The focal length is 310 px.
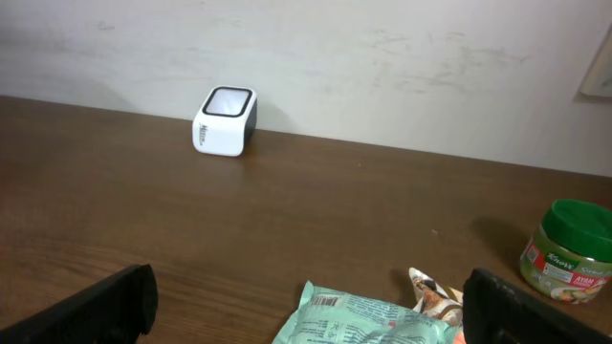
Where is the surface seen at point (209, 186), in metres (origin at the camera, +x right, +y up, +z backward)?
(-0.135, -0.023, -0.448)

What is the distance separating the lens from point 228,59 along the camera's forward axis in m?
0.60

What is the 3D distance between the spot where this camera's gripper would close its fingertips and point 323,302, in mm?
174

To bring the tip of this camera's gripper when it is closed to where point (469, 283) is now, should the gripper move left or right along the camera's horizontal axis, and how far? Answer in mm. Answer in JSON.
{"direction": "right", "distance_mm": 49}

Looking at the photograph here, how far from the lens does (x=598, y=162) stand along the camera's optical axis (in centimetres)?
54.2

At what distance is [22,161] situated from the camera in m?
0.48

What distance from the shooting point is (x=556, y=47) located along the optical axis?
18.78 inches

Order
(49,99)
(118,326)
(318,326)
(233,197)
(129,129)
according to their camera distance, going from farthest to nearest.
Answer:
(49,99) > (129,129) > (233,197) > (318,326) > (118,326)

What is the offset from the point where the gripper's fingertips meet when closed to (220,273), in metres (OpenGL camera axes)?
(-0.083, -0.069, -0.217)

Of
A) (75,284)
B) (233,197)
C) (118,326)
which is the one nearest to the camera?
(118,326)

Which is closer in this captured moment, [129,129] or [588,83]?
[588,83]

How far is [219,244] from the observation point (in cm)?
34.8

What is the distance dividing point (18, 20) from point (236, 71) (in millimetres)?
490

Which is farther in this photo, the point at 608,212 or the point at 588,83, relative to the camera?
the point at 588,83

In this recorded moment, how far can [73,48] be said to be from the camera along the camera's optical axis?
2.154 ft

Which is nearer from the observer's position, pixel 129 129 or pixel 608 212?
pixel 608 212

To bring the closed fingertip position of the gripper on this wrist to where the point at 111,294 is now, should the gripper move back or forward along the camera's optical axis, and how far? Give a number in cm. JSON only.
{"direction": "back", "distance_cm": 1.8}

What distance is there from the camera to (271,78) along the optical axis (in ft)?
1.96

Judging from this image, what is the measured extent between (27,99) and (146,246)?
660 mm

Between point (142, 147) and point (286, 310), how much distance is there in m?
0.41

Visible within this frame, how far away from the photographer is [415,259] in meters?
0.35

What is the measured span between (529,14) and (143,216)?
24.37 inches

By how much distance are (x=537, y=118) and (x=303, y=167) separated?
413 millimetres

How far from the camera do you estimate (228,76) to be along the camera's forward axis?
615mm

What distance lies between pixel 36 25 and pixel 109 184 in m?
0.48

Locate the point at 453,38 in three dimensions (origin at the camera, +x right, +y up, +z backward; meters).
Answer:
(0.245, 0.215, -0.501)

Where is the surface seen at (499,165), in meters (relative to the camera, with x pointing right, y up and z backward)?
(0.362, 0.009, -0.568)
